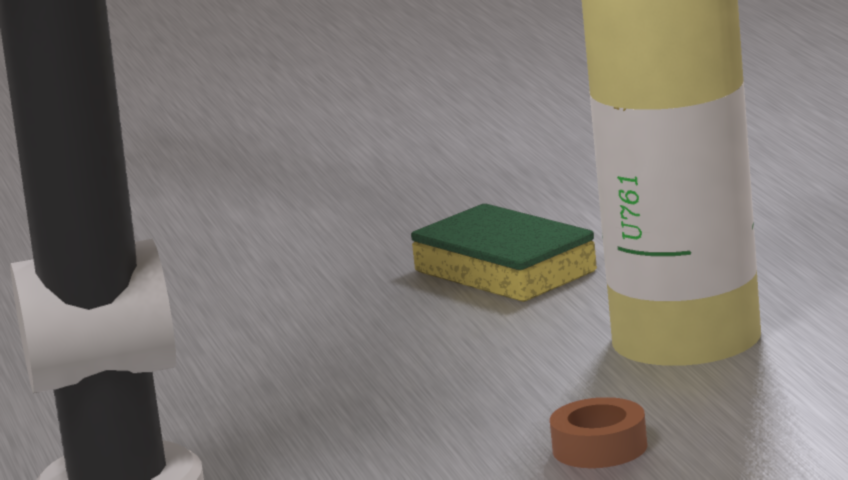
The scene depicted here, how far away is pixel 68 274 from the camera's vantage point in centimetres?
145.7

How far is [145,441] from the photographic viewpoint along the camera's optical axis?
1.508 metres

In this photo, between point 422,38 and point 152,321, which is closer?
point 152,321

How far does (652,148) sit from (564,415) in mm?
165

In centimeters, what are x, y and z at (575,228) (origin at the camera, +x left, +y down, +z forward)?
(-9.5, -0.7, 183.5)

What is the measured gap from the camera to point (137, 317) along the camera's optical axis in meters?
1.473

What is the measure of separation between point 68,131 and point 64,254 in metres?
0.073

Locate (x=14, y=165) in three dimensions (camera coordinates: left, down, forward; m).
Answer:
(0.306, -0.056, 2.178)

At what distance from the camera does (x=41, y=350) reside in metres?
1.465

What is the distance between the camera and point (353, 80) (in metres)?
2.296

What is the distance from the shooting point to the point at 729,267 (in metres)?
1.664

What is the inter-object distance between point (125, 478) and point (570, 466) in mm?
239

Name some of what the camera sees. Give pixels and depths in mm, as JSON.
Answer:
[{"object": "sponge", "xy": [504, 251], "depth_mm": 1808}]

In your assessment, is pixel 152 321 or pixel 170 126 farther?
pixel 170 126

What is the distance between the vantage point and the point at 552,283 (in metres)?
1.810

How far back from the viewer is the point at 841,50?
87.96 inches

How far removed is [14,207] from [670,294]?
0.606m
